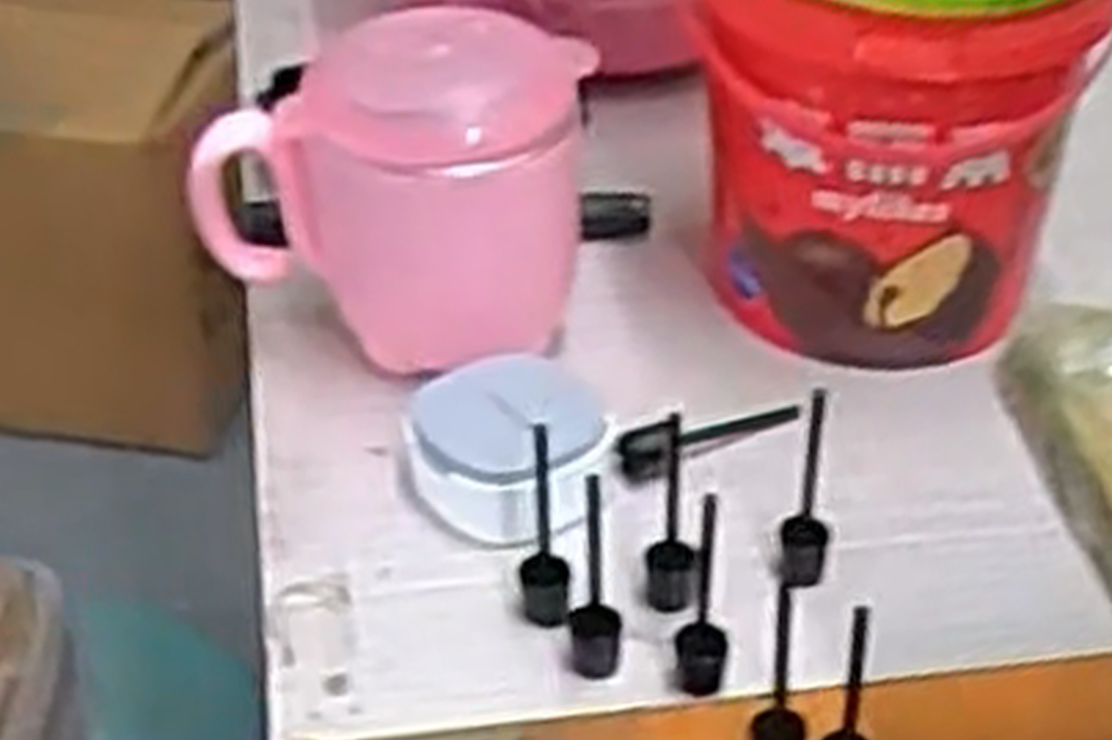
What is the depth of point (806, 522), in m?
0.523
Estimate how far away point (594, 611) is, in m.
0.493
